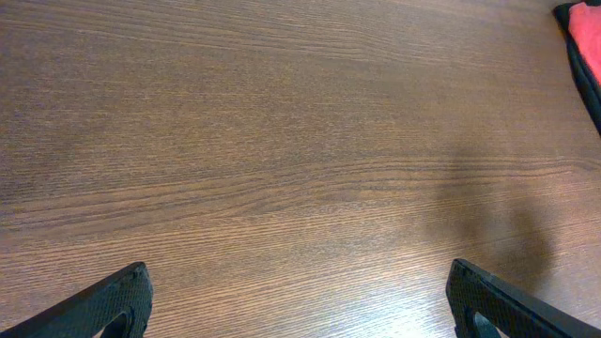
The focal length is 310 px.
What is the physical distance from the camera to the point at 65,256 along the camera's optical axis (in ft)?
0.679

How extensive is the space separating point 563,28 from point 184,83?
2.446 feet

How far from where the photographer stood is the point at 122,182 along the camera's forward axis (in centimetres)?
23.5

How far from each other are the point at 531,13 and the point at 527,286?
527 millimetres

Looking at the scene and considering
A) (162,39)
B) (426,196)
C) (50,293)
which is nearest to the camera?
(50,293)

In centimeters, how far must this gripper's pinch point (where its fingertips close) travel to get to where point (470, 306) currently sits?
4.9

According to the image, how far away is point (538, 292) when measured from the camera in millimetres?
352

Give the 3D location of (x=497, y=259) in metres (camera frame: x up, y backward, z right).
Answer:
(-0.103, -0.347, 0.224)

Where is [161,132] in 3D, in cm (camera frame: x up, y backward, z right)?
(3.1, -25.8, -11.9)

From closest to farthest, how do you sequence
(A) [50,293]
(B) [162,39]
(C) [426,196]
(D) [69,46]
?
(A) [50,293] → (D) [69,46] → (B) [162,39] → (C) [426,196]

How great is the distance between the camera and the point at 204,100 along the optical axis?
282 millimetres

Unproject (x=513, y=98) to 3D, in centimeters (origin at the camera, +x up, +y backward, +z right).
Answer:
(11.0, -46.7, 32.6)

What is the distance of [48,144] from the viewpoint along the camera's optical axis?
0.225 metres

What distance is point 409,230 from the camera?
1.037 ft

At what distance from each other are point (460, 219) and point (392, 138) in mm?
121

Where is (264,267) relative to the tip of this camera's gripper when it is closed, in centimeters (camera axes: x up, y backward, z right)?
(-4.7, -15.7, -3.0)

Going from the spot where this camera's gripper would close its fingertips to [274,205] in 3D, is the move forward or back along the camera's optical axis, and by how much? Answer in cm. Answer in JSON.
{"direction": "forward", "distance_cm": 17.8}

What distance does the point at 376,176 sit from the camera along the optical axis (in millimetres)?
323

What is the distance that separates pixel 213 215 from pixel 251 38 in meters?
0.194

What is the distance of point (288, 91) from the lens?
31.9 centimetres

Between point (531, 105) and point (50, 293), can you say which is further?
point (531, 105)

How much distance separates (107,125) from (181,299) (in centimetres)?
15.0

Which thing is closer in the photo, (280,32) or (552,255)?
(280,32)

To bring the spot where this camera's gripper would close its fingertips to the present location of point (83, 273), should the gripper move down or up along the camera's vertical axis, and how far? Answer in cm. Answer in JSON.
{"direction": "down", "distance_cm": 3.8}

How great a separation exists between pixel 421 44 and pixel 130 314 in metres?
0.459

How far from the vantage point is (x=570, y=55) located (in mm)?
581

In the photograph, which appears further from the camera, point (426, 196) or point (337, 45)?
point (337, 45)
